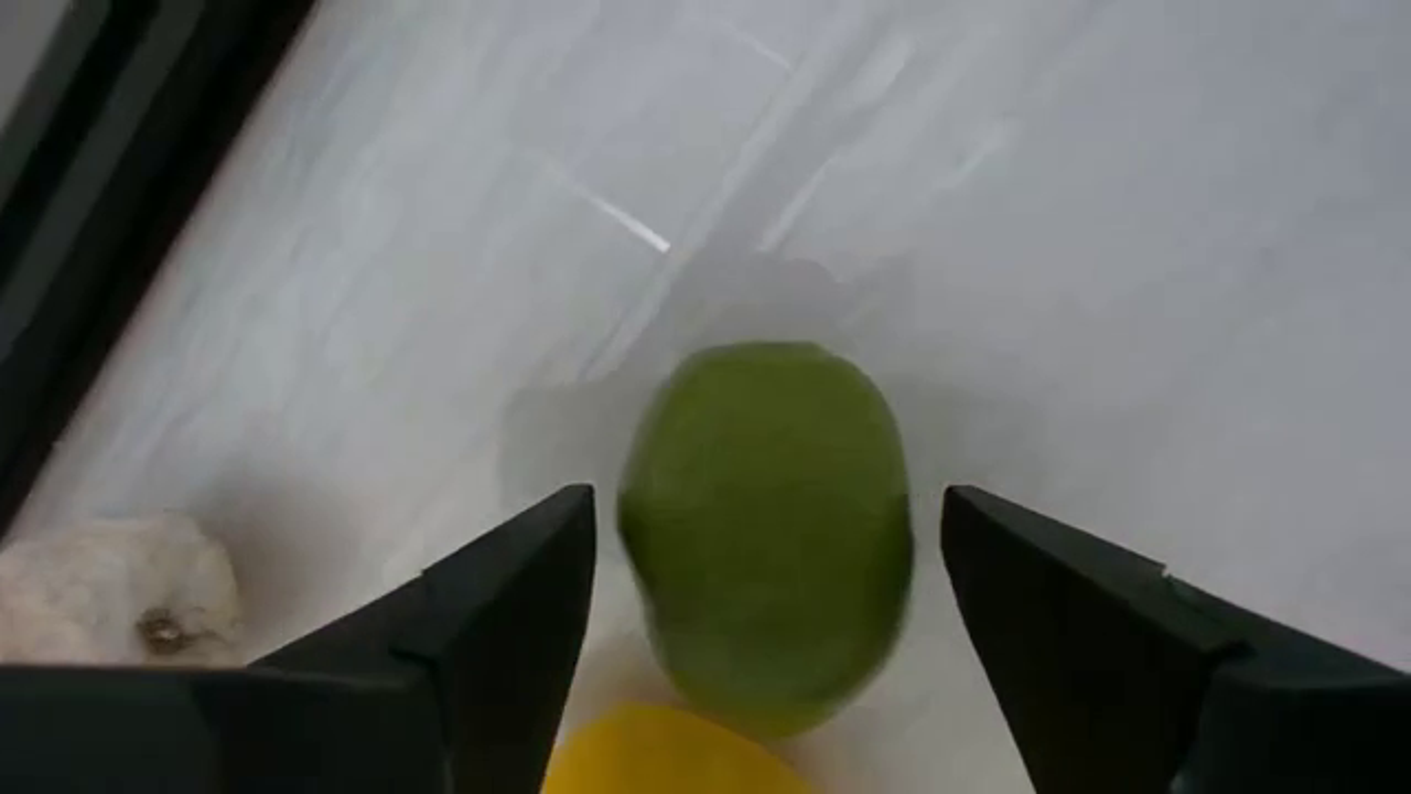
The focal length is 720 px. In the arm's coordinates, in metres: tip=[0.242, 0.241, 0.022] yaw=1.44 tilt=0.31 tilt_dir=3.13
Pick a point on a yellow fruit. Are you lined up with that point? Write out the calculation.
Yellow fruit: pixel (671, 757)
Where the gripper would land: (777, 528)
Offset right in the image ≈ -0.018 m
Offset up in the image ≈ -0.044 m
Image right, in the arm's axes = (cos(yaw), sin(yaw)) = (cos(1.44), sin(1.44)) = (0.130, 0.991)
Image up, in the arm's axes = (-sin(yaw), cos(yaw)) = (-0.991, 0.130)
Move = offset right · image right + offset up · image up = -0.018 · (0.130, 0.991) + (-0.044) · (-0.991, 0.130) = (0.041, -0.024) m
New position = tip + move = (0.242, 0.241) + (0.041, -0.024) = (0.283, 0.217) m
Length of the move = √(0.041² + (-0.024)²) = 0.048 m
Lined up (within 0.02 m)? 0.048 ≥ 0.02, so no
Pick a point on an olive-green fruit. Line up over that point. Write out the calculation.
Olive-green fruit: pixel (768, 550)
Where the gripper would land: (777, 528)
Offset right in the image ≈ -0.002 m
Offset up in the image ≈ 0.001 m
Image right, in the arm's axes = (cos(yaw), sin(yaw)) = (cos(1.44), sin(1.44)) = (0.130, 0.991)
Image up, in the arm's axes = (-sin(yaw), cos(yaw)) = (-0.991, 0.130)
Move = offset right · image right + offset up · image up = -0.002 · (0.130, 0.991) + 0.001 · (-0.991, 0.130) = (-0.001, -0.002) m
New position = tip + move = (0.242, 0.241) + (-0.001, -0.002) = (0.241, 0.239) m
Length of the move = √((-0.001)² + (-0.002)²) = 0.002 m
Already lined up (within 0.02 m)? 0.002 < 0.02, so yes
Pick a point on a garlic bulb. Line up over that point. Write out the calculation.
Garlic bulb: pixel (100, 585)
Where the gripper would land: (777, 528)
Offset right in the image ≈ -0.104 m
Offset up in the image ≈ -0.008 m
Image right, in the arm's axes = (cos(yaw), sin(yaw)) = (cos(1.44), sin(1.44)) = (0.130, 0.991)
Image up, in the arm's axes = (-sin(yaw), cos(yaw)) = (-0.991, 0.130)
Move = offset right · image right + offset up · image up = -0.104 · (0.130, 0.991) + (-0.008) · (-0.991, 0.130) = (-0.006, -0.104) m
New position = tip + move = (0.242, 0.241) + (-0.006, -0.104) = (0.236, 0.137) m
Length of the move = √((-0.006)² + (-0.104)²) = 0.104 m
Already lined up (within 0.02 m)? 0.104 ≥ 0.02, so no
